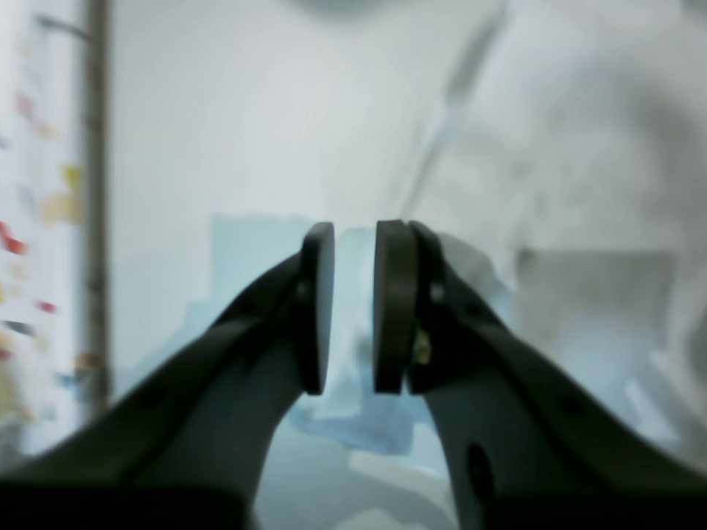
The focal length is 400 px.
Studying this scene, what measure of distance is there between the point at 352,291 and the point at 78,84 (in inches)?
5.38

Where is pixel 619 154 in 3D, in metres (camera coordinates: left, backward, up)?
(-0.089, -0.129, 0.037)

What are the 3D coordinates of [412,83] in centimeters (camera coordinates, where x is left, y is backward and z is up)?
(-2.1, -14.1, 6.4)

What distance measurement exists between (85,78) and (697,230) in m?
0.233

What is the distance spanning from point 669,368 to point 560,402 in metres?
0.109

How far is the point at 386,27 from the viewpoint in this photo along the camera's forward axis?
140 mm

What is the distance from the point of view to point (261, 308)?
3.37 inches

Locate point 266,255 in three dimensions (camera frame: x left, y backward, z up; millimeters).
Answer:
(34, -162, 4)

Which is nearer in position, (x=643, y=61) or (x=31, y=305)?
(x=643, y=61)

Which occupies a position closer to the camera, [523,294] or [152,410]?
[152,410]

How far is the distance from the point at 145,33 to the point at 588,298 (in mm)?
194

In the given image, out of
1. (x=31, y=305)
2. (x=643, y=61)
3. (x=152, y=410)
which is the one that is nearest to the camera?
(x=152, y=410)

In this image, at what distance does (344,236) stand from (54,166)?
0.402ft

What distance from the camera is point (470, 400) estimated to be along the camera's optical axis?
0.259ft

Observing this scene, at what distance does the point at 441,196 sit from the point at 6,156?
0.610ft

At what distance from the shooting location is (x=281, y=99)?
0.152m

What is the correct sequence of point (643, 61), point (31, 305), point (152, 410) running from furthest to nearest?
point (31, 305), point (643, 61), point (152, 410)

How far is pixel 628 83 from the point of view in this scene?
0.126 meters

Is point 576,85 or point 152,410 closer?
point 152,410

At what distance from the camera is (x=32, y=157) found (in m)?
0.173

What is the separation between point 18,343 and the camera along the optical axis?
0.189 metres

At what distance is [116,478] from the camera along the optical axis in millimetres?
48

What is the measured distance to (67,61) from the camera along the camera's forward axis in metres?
0.162
